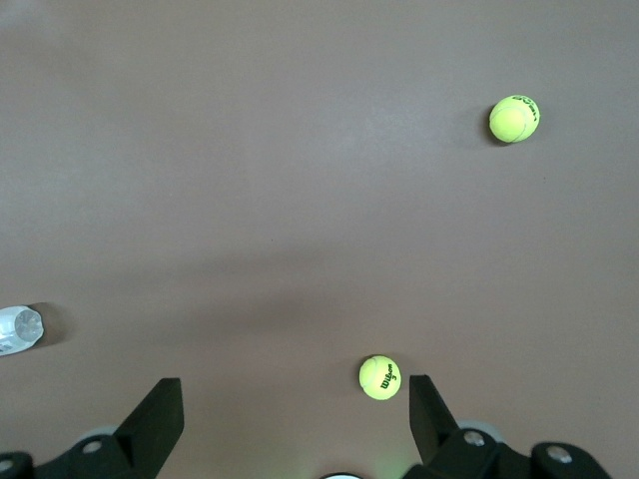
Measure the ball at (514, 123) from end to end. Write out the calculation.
Actual span ≈ 6.5 cm
Edges: (514, 95), (514, 142)
Span in pixels = 142 - 95 = 47 px
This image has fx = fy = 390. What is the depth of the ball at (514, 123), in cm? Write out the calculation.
Distance = focal length × actual span / span in pixels = 390 × 6.5 / 47 = 53.9 cm
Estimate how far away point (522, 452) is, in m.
0.688
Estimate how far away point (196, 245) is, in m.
0.646
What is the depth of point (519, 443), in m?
0.685
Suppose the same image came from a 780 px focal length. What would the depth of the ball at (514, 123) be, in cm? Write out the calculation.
Distance = focal length × actual span / span in pixels = 780 × 6.5 / 47 = 107.9 cm
